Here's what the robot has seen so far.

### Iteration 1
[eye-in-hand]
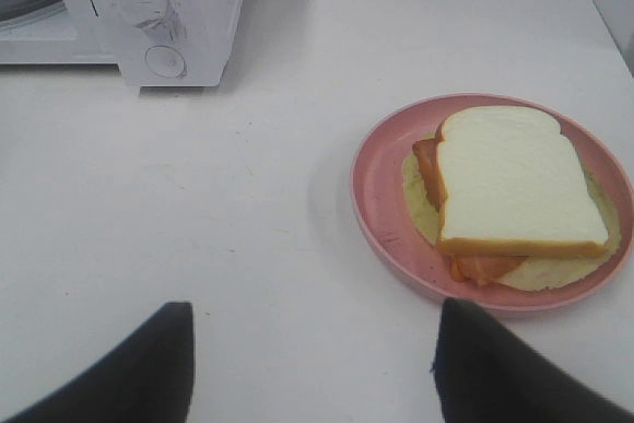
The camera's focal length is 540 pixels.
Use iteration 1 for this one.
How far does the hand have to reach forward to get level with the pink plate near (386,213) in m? 0.294 metres

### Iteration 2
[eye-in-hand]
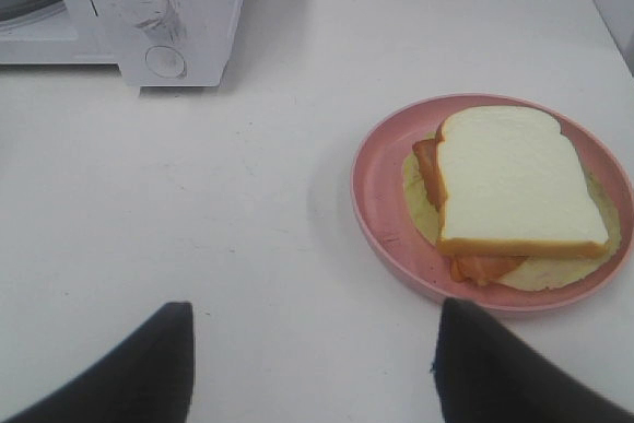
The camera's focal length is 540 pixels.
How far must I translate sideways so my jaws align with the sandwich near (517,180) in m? 0.148 metres right

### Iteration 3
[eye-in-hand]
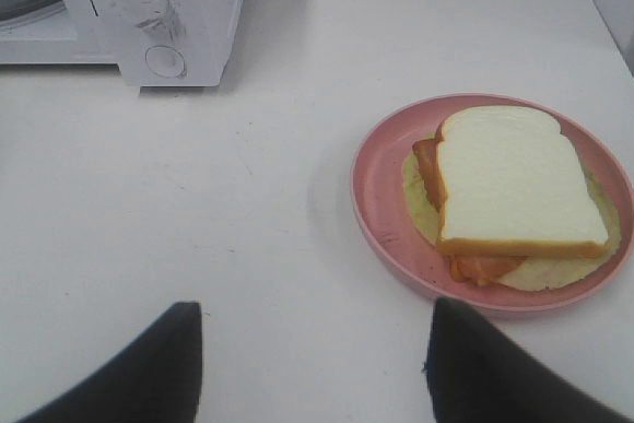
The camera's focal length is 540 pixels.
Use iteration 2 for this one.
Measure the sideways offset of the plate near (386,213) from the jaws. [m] 0.062 metres right
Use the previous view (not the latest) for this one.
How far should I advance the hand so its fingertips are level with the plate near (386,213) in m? 0.293 metres

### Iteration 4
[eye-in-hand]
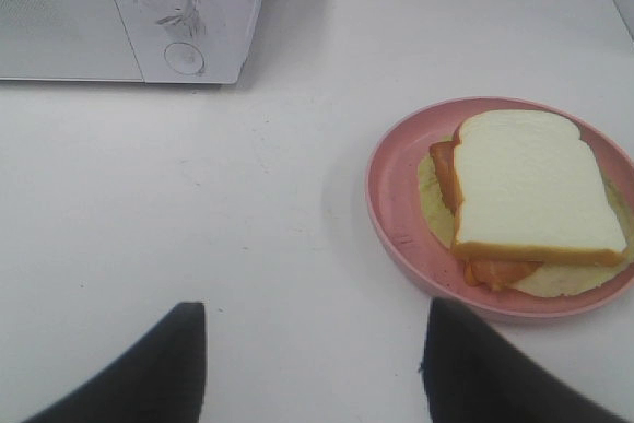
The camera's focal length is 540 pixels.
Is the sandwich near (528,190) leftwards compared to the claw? no
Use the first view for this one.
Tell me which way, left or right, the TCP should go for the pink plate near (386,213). right
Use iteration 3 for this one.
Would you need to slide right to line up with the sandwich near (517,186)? yes
